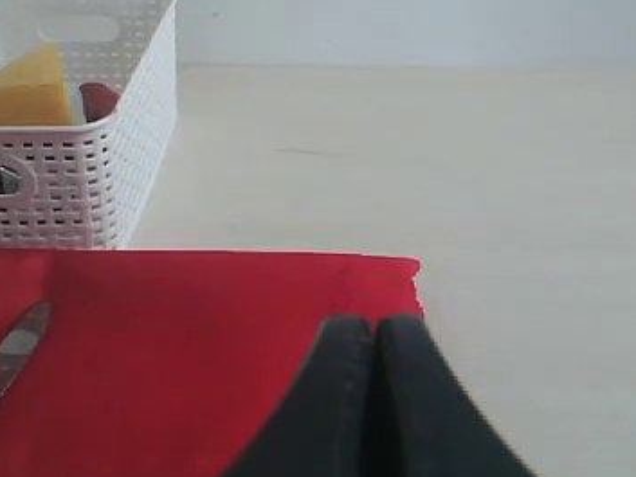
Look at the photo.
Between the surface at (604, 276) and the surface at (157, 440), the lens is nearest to the surface at (157, 440).
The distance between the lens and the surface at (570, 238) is 0.50 metres.
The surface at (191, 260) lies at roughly 0.46 metres from the camera.
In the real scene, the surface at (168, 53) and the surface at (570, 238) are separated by 0.28 metres, point to point.
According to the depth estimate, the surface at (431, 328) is 0.44 metres from the camera.
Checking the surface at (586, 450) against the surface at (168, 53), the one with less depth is the surface at (586, 450).
